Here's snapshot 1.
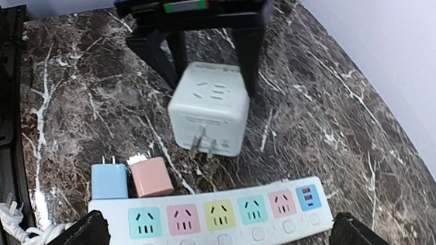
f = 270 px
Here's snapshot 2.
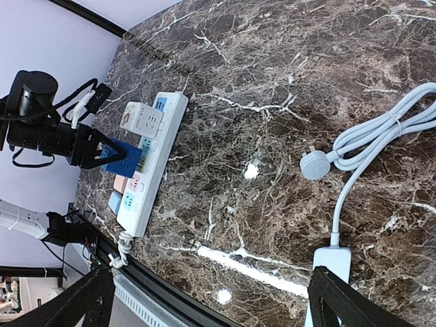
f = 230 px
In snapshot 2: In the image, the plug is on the right.
